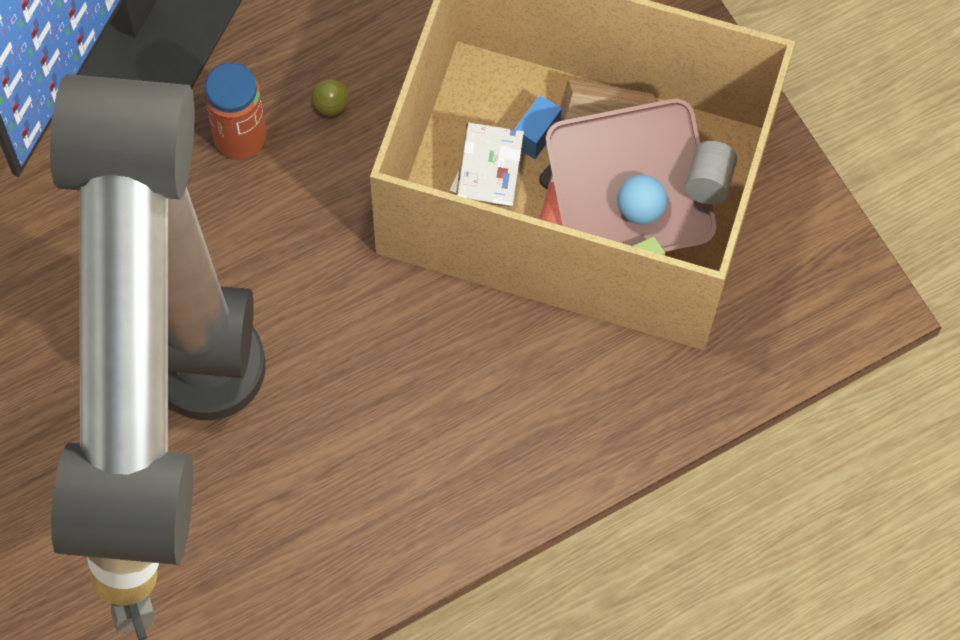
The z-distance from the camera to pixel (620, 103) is 2.89 meters.
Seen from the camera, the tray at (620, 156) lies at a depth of 2.82 meters.
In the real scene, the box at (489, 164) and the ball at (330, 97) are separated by 0.22 meters, point to point.
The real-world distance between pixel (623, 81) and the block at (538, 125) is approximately 0.13 meters.
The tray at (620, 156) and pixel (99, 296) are 0.88 meters apart.
